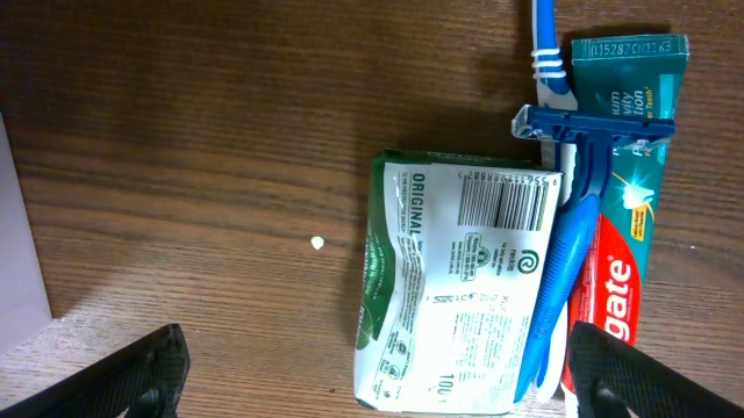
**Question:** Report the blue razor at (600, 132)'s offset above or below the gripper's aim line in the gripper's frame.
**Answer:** 0.046 m up

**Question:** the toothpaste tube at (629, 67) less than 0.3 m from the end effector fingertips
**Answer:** yep

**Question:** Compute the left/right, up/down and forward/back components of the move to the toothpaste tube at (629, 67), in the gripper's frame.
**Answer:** 0.082 m to the right; 0.062 m up; 0.054 m forward

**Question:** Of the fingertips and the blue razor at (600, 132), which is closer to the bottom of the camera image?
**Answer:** the fingertips

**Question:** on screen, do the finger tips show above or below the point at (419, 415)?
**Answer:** above

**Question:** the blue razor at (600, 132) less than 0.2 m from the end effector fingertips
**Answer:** yep

